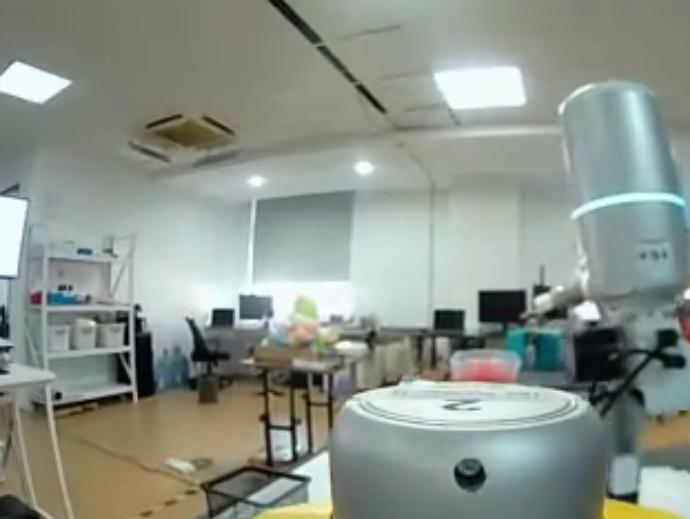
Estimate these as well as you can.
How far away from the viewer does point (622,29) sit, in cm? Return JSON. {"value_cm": 218.2}
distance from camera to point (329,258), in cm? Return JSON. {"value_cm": 545.6}
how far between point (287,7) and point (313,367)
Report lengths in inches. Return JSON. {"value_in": 75.6}
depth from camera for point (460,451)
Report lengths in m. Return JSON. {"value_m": 0.064}
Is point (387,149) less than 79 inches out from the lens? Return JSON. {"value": false}
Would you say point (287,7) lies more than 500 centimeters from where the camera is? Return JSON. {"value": false}
